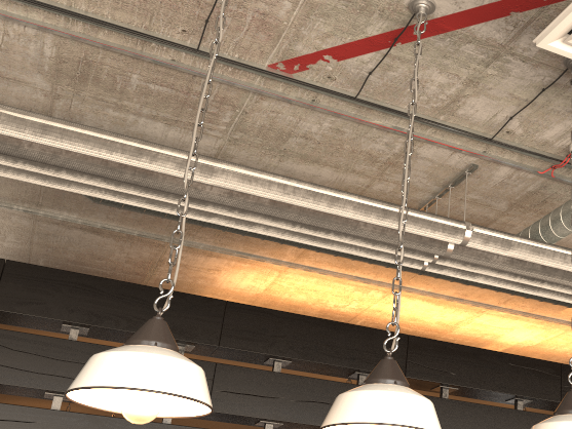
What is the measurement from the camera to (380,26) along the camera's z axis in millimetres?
3232

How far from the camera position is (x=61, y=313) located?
5.14 meters

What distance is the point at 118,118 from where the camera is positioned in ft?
13.8

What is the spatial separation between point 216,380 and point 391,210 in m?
1.86

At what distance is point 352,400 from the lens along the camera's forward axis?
2.38 meters

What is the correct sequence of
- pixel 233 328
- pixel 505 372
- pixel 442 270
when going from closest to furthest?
pixel 442 270 < pixel 233 328 < pixel 505 372

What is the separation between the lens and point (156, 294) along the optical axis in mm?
5317

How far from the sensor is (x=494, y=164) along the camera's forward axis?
4085 millimetres

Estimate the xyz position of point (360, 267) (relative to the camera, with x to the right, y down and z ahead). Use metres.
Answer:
(0.49, 0.35, 5.62)

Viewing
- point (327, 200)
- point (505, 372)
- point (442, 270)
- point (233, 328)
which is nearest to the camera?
point (327, 200)

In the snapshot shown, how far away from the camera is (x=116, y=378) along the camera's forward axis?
2.18 meters

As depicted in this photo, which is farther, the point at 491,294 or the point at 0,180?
the point at 491,294

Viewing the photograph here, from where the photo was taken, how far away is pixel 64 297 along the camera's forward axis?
17.0ft

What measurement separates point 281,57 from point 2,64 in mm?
1206

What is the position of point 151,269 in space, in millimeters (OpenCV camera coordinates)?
(-878, 375, 6149)

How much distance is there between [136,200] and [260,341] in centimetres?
159

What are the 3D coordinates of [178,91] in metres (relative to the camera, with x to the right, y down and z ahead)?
(-0.45, -0.53, 3.91)

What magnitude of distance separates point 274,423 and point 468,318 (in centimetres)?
184

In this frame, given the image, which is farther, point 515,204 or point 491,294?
point 491,294

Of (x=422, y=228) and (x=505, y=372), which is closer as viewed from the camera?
(x=422, y=228)

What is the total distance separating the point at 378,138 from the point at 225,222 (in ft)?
2.73

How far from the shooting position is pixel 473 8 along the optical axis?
3.04 metres

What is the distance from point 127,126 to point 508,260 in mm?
1951
